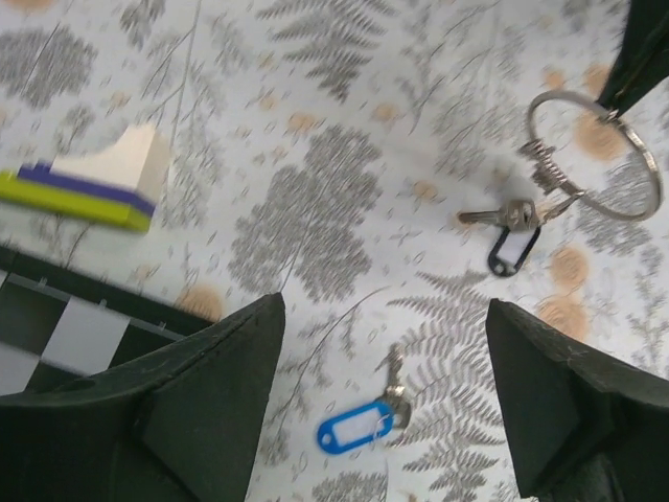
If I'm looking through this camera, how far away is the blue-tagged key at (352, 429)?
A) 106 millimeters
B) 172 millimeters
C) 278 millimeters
C
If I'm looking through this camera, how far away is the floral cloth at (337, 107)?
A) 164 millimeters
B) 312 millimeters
B
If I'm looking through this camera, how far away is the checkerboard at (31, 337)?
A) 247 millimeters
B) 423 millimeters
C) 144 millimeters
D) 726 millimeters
A
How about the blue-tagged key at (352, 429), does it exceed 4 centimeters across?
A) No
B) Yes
A
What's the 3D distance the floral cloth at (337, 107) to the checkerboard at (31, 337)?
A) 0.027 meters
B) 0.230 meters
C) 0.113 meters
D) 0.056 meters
B
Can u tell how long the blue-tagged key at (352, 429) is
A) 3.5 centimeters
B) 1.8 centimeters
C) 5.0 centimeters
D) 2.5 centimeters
C
